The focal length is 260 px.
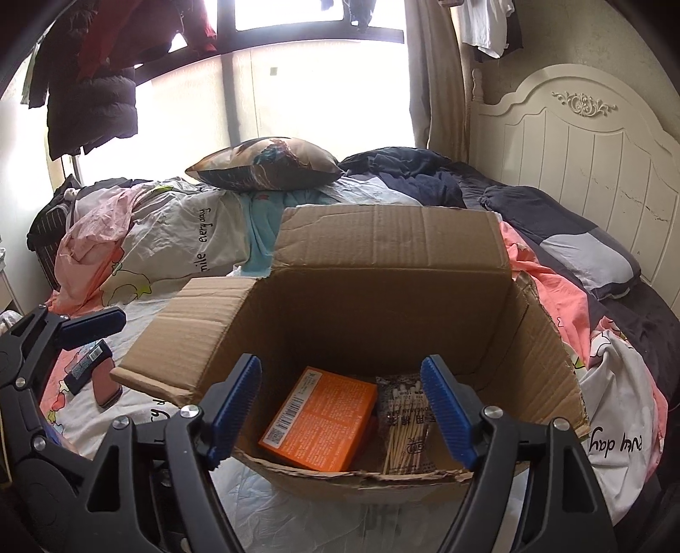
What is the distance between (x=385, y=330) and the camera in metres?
0.263

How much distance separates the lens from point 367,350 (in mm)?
284

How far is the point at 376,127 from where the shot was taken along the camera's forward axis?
1.177 meters

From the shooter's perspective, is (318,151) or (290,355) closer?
(290,355)

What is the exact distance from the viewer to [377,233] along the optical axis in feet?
0.799

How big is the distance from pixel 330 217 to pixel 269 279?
8.8cm

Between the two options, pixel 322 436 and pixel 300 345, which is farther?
pixel 300 345

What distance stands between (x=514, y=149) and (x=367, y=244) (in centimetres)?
122.0

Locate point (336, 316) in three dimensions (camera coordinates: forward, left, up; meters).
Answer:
(0.262, 0.004, -0.026)

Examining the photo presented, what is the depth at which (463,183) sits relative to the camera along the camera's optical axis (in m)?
1.026

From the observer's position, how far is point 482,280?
0.214 metres

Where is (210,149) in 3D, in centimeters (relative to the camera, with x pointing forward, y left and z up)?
(112.4, 69.6, 75.4)

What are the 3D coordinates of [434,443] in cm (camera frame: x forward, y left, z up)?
(21.8, -9.4, -15.3)

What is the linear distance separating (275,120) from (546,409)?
1.467 metres

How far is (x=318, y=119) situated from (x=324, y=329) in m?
1.278

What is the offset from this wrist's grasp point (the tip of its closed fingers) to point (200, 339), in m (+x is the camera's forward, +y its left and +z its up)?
(0.036, 0.101, 0.002)

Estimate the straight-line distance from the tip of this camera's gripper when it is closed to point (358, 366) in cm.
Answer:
18.4

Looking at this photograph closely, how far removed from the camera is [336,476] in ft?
0.310

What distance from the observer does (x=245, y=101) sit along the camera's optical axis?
3.337ft

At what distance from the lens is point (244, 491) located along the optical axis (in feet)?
0.638

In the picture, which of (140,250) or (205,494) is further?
(140,250)

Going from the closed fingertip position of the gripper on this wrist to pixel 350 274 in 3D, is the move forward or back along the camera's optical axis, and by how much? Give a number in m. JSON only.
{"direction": "forward", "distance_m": 0.104}

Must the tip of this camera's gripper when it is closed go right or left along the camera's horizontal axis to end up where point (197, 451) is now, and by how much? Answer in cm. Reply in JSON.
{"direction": "left", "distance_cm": 4.3}

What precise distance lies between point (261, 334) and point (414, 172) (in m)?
0.659

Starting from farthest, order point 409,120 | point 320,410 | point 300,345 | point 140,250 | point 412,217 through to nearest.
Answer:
point 409,120, point 140,250, point 300,345, point 412,217, point 320,410

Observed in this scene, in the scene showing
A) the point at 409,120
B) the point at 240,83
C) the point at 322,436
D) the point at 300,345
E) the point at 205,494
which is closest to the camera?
the point at 205,494

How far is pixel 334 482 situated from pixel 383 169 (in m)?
0.768
